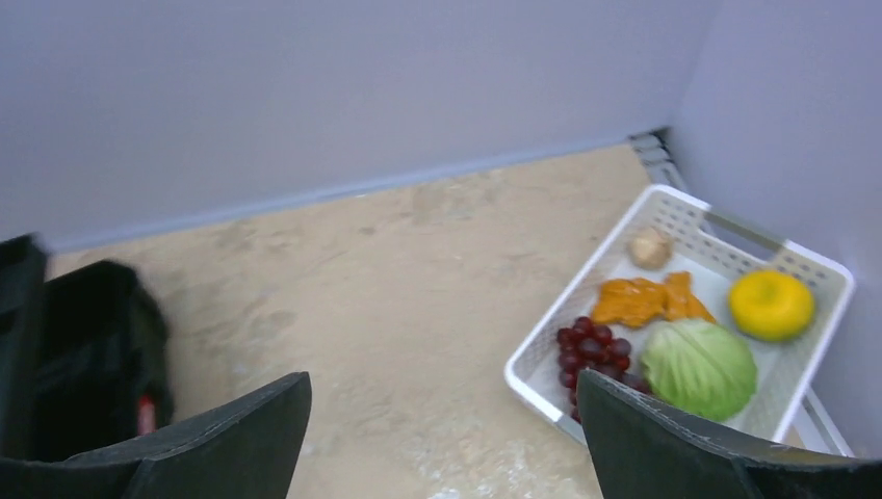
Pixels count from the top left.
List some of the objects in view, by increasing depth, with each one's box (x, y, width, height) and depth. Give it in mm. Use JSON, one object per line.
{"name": "green cabbage", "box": [640, 319, 117, 102], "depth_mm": 393}
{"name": "black plastic container", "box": [0, 235, 47, 223], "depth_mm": 410}
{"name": "white plastic basket", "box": [504, 185, 350, 259], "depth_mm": 427}
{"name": "red grape bunch", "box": [556, 316, 95, 106], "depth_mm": 437}
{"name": "yellow apple", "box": [728, 269, 87, 73], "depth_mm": 442}
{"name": "black plastic container", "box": [32, 261, 142, 201], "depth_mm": 511}

